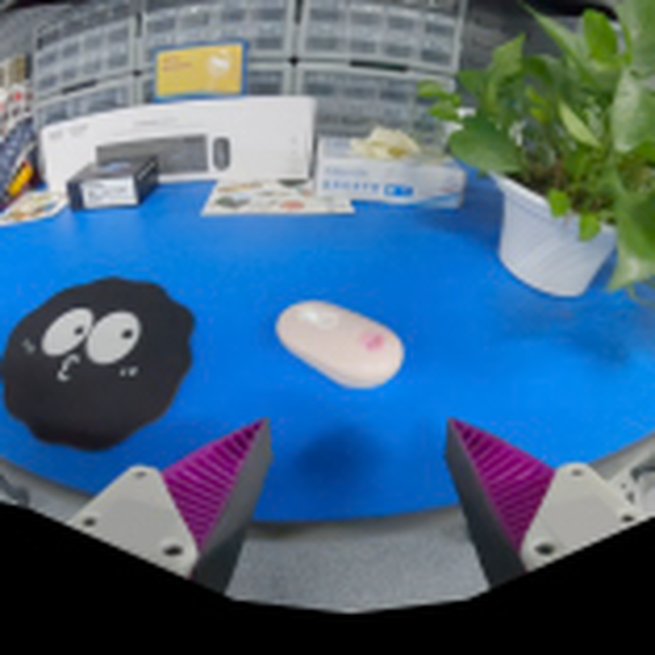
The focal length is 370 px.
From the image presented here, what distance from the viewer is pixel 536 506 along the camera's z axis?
81 millimetres

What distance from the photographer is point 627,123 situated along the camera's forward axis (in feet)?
0.497

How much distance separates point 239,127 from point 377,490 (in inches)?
20.85

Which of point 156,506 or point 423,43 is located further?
point 423,43

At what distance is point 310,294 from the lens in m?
0.345

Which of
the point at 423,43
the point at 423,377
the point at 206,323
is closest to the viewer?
the point at 423,377

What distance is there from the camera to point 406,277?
1.232ft

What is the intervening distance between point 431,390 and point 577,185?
0.799ft

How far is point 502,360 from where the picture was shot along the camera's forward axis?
28.7 centimetres

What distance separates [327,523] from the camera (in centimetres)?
19.1

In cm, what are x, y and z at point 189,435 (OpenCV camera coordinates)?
(-9.2, 7.4, 22.4)

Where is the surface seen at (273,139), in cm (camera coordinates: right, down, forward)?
(-9.0, -29.1, 51.6)

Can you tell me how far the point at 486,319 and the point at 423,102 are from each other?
0.447m

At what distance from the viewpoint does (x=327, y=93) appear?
0.529 metres

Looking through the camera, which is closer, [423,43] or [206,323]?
[206,323]

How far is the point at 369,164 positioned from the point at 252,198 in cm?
17.7

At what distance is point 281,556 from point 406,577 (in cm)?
33.8

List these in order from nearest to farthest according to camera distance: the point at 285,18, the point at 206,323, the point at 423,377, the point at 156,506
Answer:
the point at 156,506 < the point at 423,377 < the point at 206,323 < the point at 285,18

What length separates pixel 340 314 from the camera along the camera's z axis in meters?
0.284

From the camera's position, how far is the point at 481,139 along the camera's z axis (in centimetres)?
30.3

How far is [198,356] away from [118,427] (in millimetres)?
88

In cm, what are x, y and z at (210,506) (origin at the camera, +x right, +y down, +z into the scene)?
(-3.5, 5.4, 9.4)

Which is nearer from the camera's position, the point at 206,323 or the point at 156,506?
the point at 156,506
